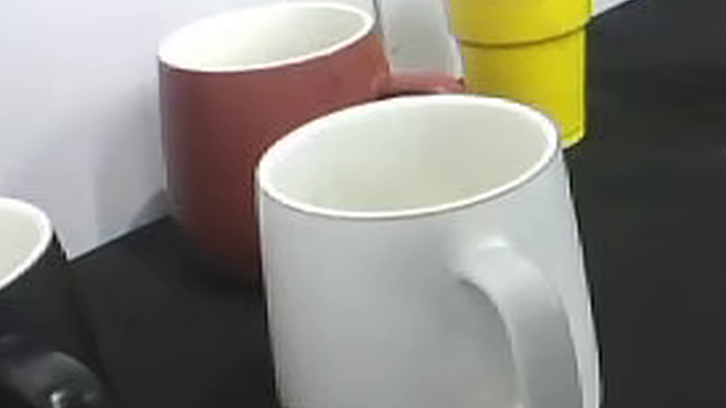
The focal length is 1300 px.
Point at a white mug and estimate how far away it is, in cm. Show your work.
Pixel: (422, 260)
Edges: (270, 327), (585, 285)
Apparent size = sqrt((585 - 270)^2 + (327 - 285)^2) = 318 px
True size ≈ 8.3 cm
Depth = focal length * true size / apparent size = 1300 * 8.3 / 318 = 33.9 cm
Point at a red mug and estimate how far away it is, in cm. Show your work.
Pixel: (253, 75)
Edges: (171, 197), (366, 14)
Apparent size = sqrt((366 - 171)^2 + (197 - 14)^2) = 267 px
True size ≈ 9.8 cm
Depth = focal length * true size / apparent size = 1300 * 9.8 / 267 = 47.7 cm
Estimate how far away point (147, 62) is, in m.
0.529
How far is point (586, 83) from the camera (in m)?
0.627
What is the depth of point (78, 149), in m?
0.512
